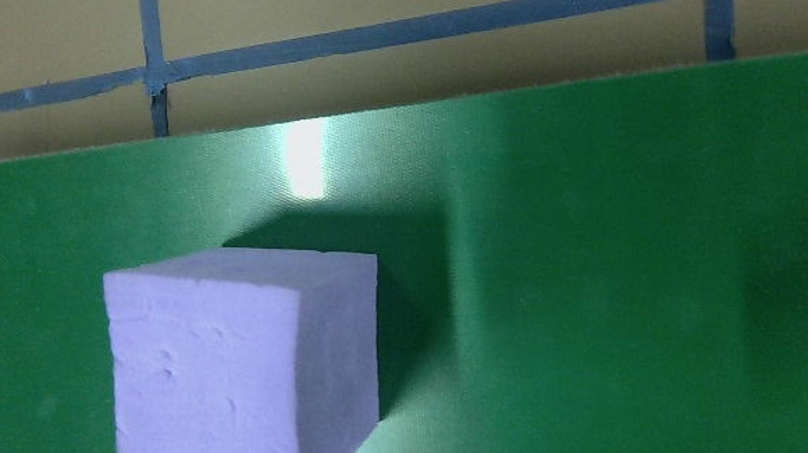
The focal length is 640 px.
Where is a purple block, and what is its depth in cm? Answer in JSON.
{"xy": [244, 346], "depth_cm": 17.1}
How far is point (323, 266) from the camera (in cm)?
19.3
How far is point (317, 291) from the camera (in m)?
0.174
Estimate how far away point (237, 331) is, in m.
0.171
